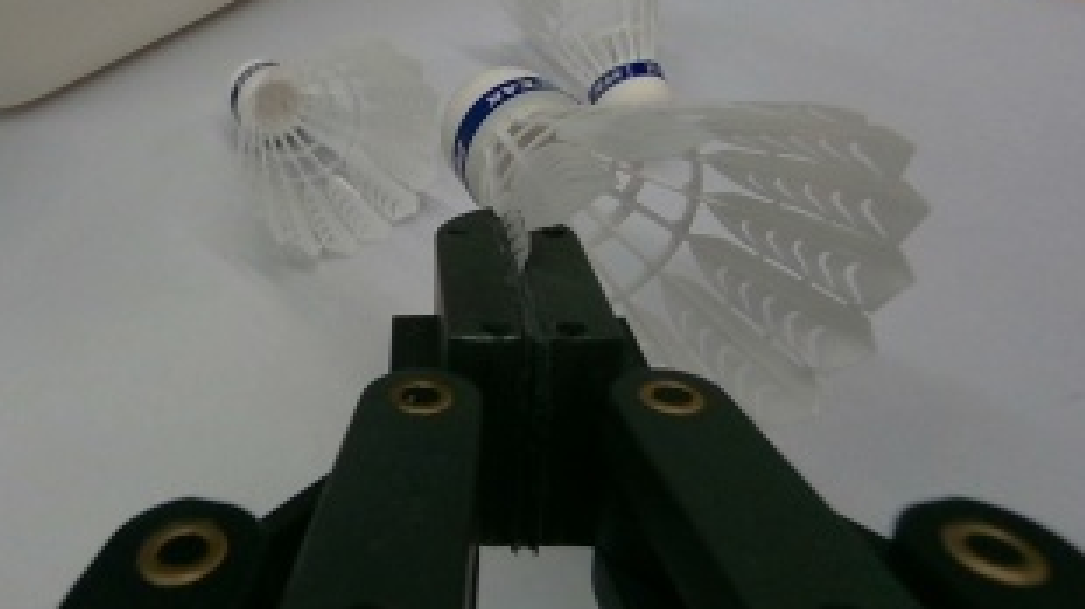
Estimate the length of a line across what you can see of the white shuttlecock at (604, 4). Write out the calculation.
Physical size ≈ 5.0 cm
Endpoints: (514, 10), (657, 1)
Size in the image = √((657 − 514)² + (10 − 1)²) = 143 px
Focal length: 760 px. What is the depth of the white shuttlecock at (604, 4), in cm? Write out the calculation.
Depth = focal length × physical size ÷ size in the image = 760 × 5.0 ÷ 143 = 26.6 cm
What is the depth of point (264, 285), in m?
0.222
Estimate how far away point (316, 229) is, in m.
0.234
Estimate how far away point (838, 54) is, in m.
0.298
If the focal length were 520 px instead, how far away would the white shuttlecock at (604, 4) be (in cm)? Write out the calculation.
Depth = focal length × physical size ÷ size in the image = 520 × 5.0 ÷ 143 = 18.2 cm
